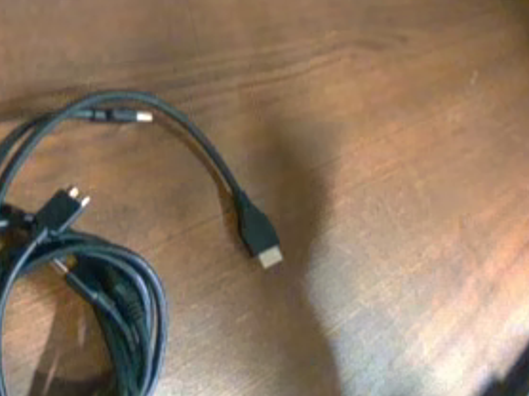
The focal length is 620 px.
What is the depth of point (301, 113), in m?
0.472
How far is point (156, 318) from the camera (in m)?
0.322
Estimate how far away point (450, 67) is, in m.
0.636
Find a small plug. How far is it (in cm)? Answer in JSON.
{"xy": [257, 233], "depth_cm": 39.7}
